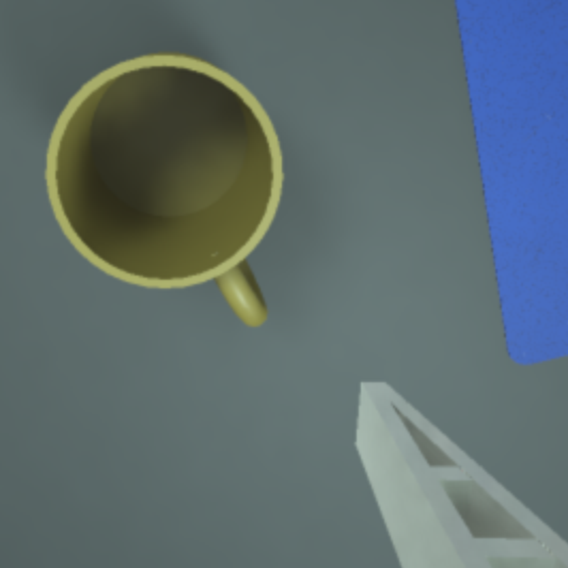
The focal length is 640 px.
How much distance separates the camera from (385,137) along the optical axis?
28.6cm

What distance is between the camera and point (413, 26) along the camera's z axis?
0.887 ft

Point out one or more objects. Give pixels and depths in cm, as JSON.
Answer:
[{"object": "mug", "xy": [167, 176], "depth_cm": 27.2}]

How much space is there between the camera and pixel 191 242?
0.241 m

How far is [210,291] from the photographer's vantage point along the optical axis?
0.982 feet

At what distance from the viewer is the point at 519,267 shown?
31.8cm
